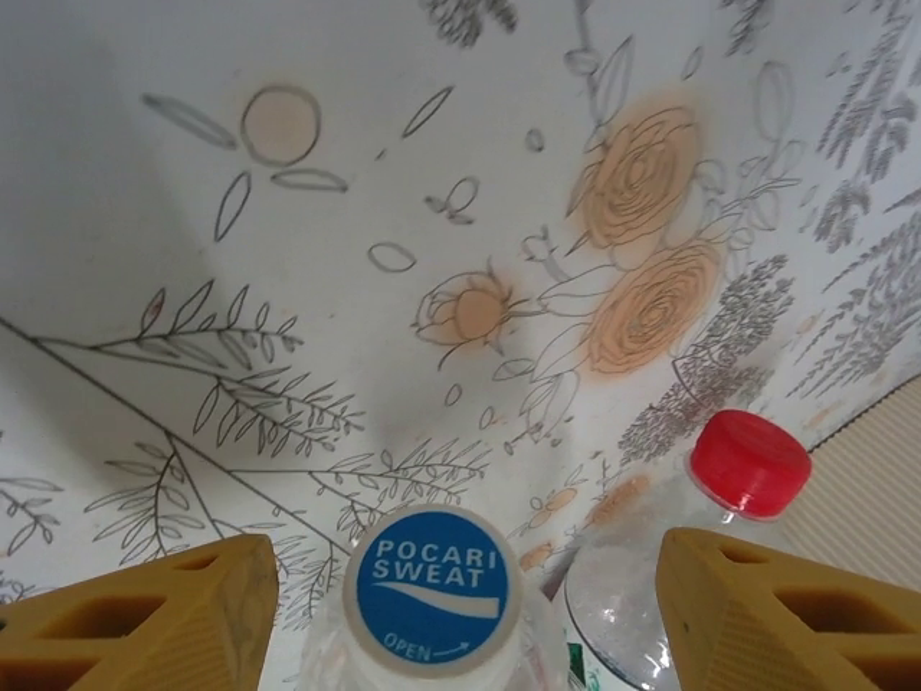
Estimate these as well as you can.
Question: If the end effector travels 4 cm straight along where it's pointed, does it stop short of the red-capped bottle?
Answer: Yes

Question: Q: lateral offset of the red-capped bottle from the end effector's fingertips. Give it in centimeters. Leave out the unit. Use signs: + is left.
Answer: -8.3

